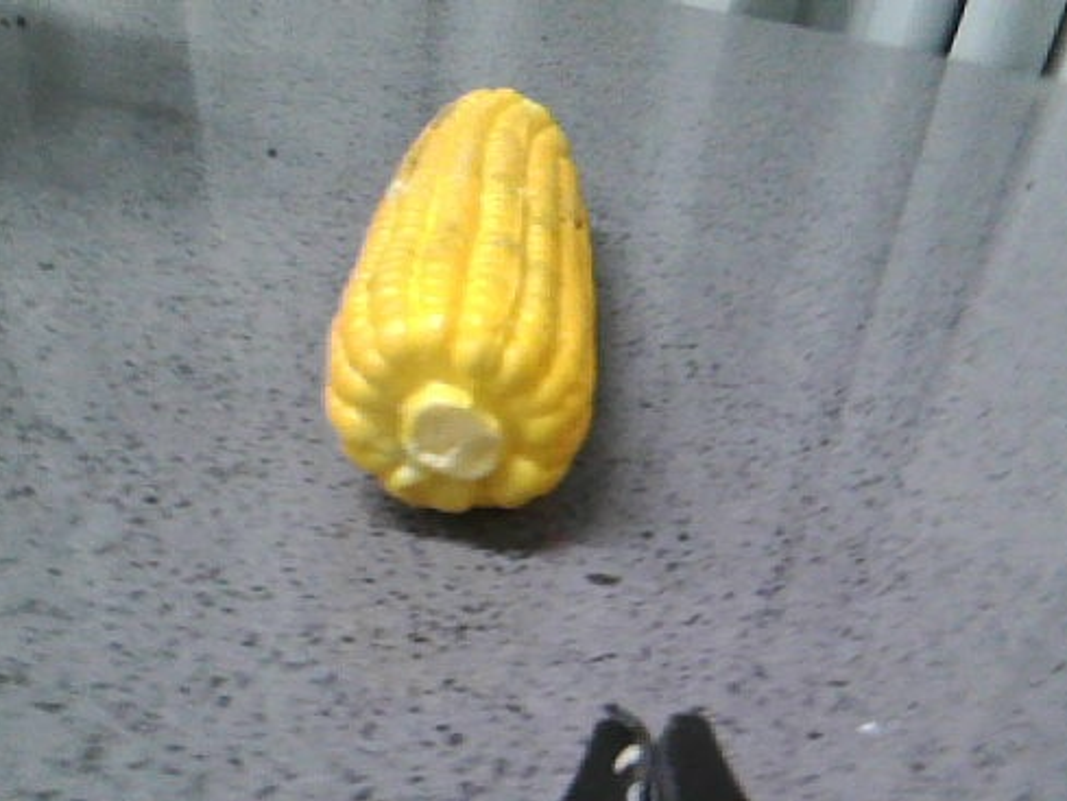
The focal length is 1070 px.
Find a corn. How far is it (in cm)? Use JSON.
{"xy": [463, 328], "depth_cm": 18.2}
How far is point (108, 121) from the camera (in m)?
0.338
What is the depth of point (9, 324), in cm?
23.9
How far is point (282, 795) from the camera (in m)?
0.155
